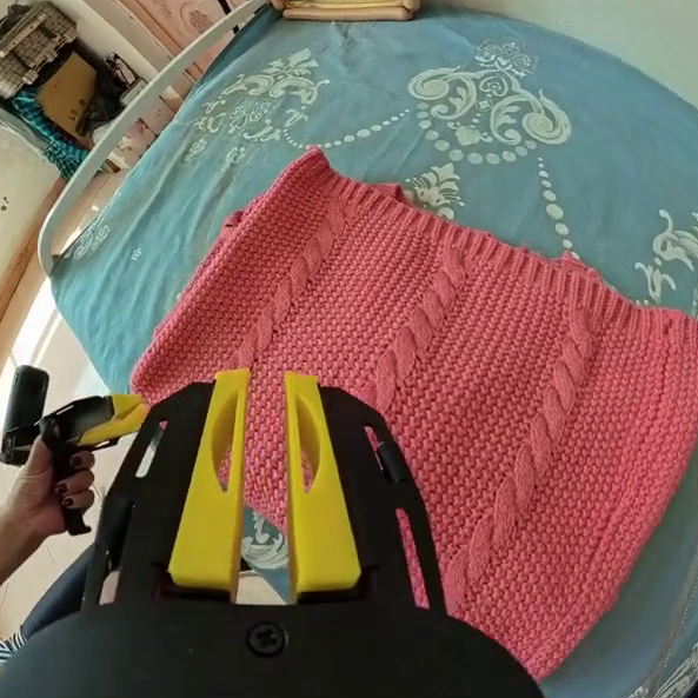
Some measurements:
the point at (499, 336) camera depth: 24.4 centimeters
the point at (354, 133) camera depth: 37.1 centimeters
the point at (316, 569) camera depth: 5.7 centimeters
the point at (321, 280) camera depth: 29.1 centimeters
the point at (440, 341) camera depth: 24.6 centimeters
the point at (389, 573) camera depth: 5.9 centimeters
